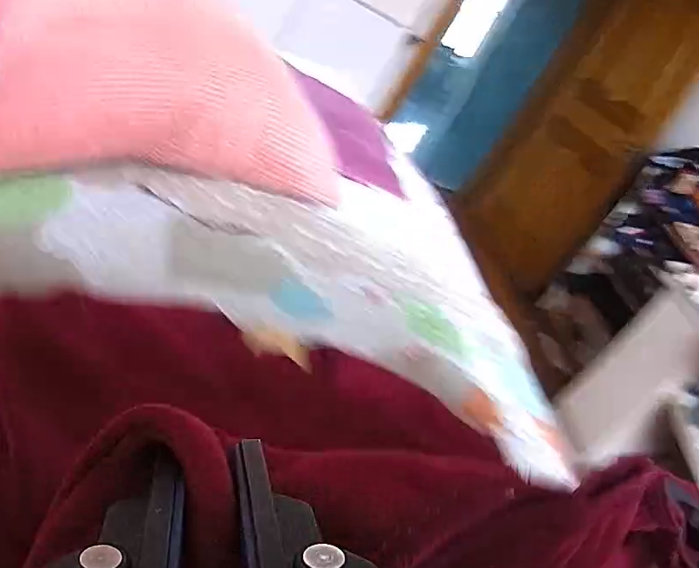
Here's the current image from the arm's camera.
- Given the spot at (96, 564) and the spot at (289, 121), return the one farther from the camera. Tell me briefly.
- I'd go with the spot at (289, 121).
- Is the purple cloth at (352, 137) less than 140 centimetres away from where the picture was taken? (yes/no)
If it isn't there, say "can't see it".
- yes
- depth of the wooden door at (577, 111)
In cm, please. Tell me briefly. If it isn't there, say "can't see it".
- Its depth is about 272.9 centimetres.
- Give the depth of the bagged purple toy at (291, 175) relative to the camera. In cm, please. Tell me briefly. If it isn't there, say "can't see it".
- can't see it
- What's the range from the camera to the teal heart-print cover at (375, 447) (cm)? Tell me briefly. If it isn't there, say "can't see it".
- can't see it
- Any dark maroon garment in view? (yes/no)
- yes
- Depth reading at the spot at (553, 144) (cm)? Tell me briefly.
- Close to 284.0 centimetres.
